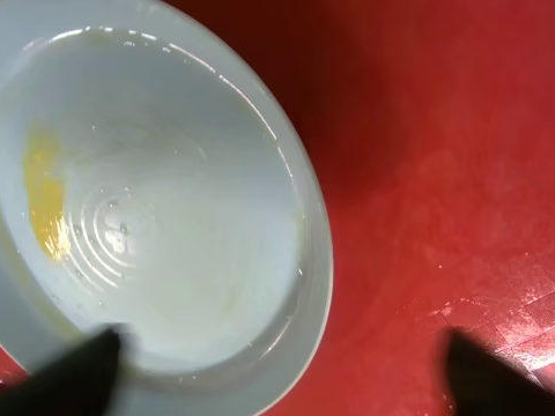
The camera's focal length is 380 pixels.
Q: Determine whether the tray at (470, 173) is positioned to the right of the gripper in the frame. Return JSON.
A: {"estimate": true}
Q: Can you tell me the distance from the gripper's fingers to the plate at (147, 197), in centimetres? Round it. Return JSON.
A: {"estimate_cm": 9}
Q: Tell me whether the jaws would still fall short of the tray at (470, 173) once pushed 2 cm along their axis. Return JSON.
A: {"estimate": true}
